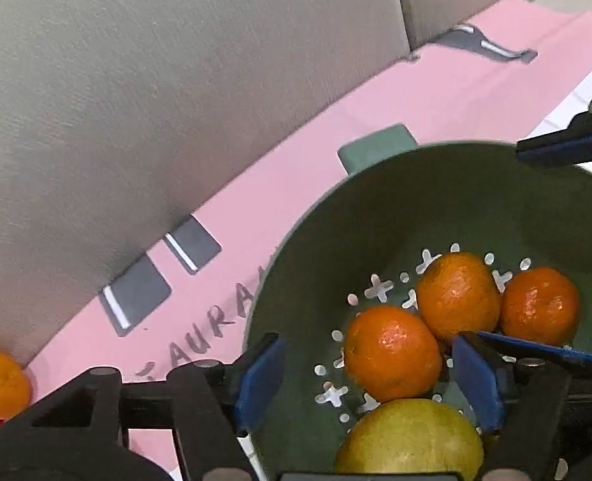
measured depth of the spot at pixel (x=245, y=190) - 30 centimeters.
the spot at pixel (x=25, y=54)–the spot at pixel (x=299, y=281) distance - 19 centimeters.
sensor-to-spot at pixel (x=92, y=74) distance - 24 centimeters.
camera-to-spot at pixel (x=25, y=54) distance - 21 centimeters.
